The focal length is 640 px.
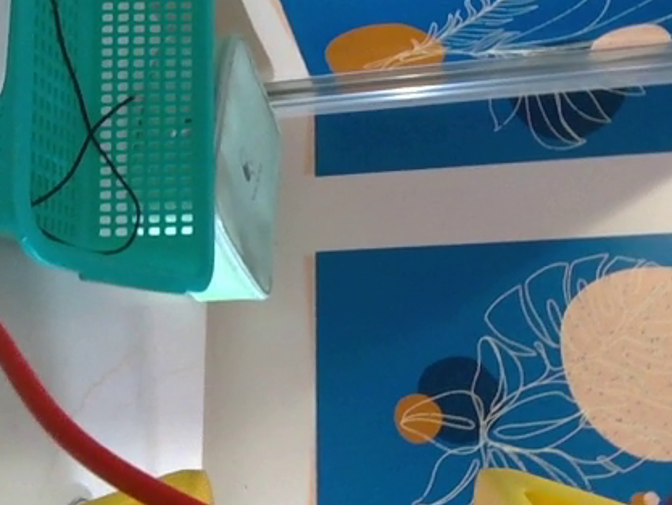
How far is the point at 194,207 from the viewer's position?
536 millimetres

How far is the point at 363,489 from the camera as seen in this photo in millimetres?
798

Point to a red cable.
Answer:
[18, 367]

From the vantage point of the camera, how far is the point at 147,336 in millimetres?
637

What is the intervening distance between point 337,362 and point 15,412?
470mm

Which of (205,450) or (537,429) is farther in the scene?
(205,450)

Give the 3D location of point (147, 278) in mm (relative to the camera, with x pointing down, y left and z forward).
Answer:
(17, 125, 419)

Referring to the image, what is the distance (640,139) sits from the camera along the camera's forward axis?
0.855 metres

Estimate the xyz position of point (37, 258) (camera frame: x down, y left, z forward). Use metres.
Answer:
(0.003, 0.143, 0.303)

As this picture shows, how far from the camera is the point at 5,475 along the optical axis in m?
0.417

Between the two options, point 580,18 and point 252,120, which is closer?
point 252,120

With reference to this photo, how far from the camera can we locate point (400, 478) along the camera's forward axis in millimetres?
795

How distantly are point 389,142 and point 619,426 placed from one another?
48.0 cm

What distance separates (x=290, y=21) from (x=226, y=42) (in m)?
0.139

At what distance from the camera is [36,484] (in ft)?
1.470

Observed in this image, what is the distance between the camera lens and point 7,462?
419 mm

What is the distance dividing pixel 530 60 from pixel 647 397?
464mm

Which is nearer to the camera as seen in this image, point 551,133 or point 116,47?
point 116,47
